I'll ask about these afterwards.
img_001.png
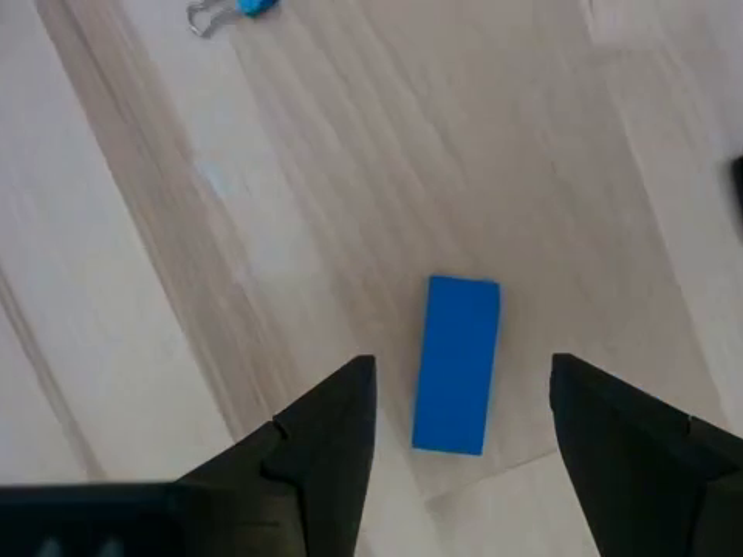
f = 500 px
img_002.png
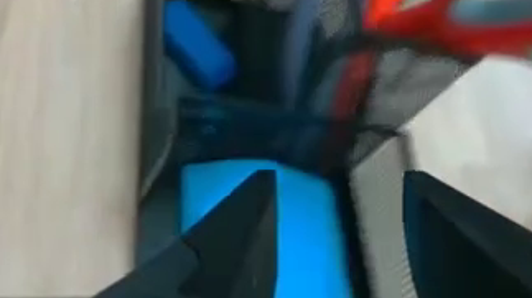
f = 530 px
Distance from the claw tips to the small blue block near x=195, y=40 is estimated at 0.17 m.
